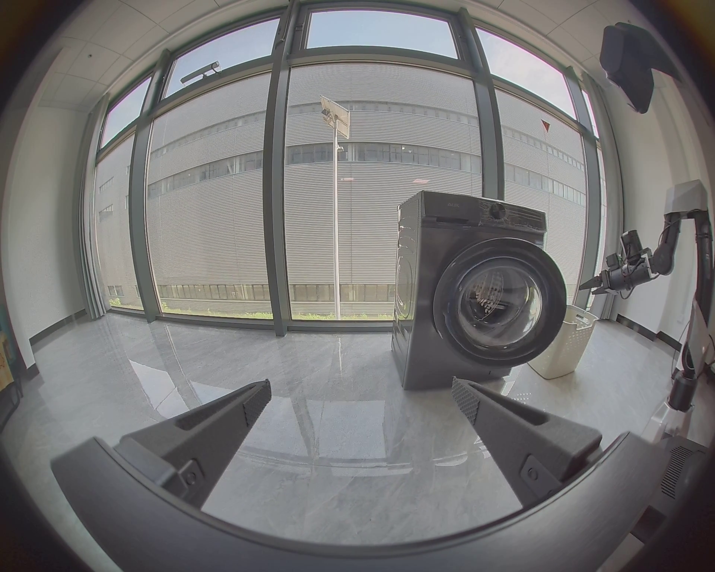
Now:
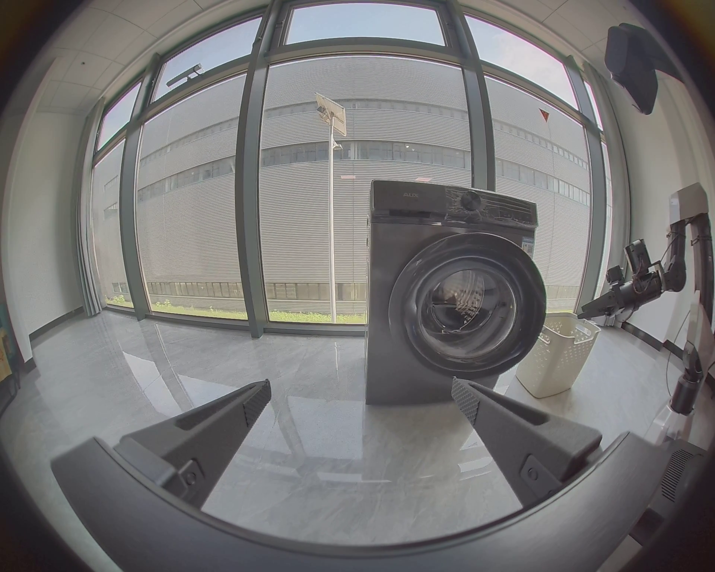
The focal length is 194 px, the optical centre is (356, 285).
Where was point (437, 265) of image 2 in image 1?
[472, 263]
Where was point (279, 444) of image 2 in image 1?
[332, 433]
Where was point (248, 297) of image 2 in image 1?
[275, 297]
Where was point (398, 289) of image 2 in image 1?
[441, 283]
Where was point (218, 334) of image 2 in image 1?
[239, 334]
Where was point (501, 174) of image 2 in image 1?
[509, 182]
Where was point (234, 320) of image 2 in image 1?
[256, 319]
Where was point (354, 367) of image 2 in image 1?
[384, 359]
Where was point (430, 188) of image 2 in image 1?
[467, 200]
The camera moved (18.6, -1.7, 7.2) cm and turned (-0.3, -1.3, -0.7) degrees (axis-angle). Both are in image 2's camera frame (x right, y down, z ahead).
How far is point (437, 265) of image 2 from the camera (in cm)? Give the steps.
Match in image 1: (472, 263)
Lens distortion: too large to triangulate
Estimated depth: about 53.1 cm
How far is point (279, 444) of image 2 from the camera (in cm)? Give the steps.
Match in image 1: (332, 433)
Lens distortion: too large to triangulate
Estimated depth: about 53.2 cm
